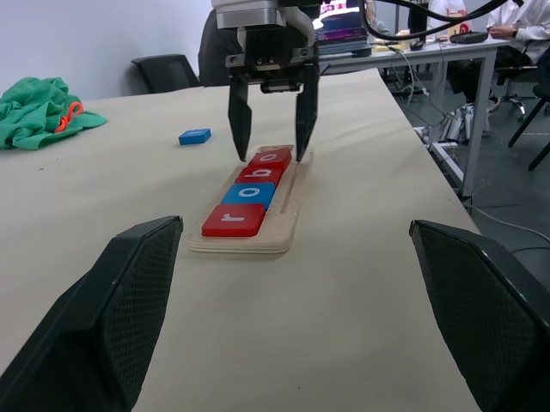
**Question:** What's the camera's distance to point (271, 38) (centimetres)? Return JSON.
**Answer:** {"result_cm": 24.6}

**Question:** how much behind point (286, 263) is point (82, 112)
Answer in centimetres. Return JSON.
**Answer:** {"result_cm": 36.1}

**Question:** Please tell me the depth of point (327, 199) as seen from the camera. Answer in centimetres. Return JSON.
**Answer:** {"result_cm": 22.8}

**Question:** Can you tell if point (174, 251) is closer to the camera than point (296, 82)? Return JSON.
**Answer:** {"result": true}

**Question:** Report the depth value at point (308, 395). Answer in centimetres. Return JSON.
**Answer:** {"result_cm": 10.5}

